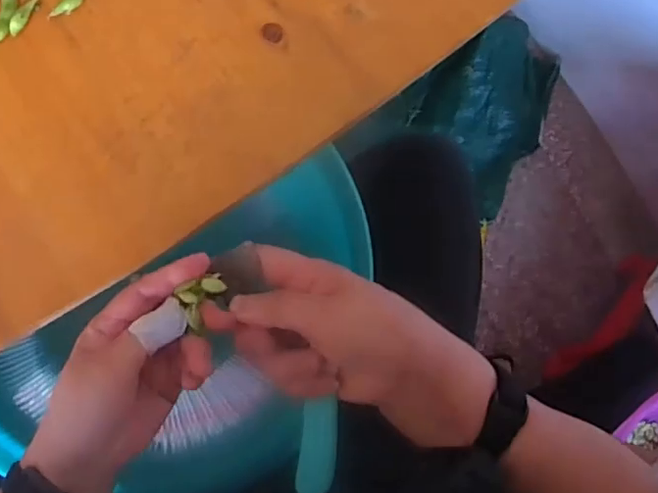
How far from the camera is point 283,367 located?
13.62 inches

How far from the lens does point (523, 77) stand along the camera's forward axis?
1.255 meters

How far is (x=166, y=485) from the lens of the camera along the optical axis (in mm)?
472

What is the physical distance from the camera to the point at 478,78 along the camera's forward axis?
1.177 metres

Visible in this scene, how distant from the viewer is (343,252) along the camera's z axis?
528 millimetres

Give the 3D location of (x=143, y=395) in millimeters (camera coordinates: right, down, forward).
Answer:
(-108, 94, 351)

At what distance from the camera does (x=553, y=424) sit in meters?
0.338

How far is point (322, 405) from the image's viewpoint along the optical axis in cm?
35.5

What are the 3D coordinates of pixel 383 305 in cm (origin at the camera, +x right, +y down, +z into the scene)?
(3.1, 3.2, 33.2)

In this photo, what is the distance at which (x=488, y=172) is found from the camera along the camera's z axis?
47.71 inches

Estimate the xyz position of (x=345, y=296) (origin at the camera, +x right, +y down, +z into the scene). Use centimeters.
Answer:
(1.0, 2.7, 33.5)

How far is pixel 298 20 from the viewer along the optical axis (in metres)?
0.403

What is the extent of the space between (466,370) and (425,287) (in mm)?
197
